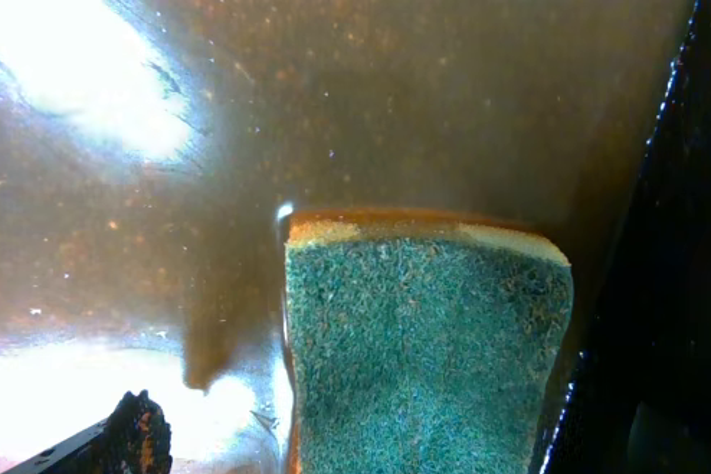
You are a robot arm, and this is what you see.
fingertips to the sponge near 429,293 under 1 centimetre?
No
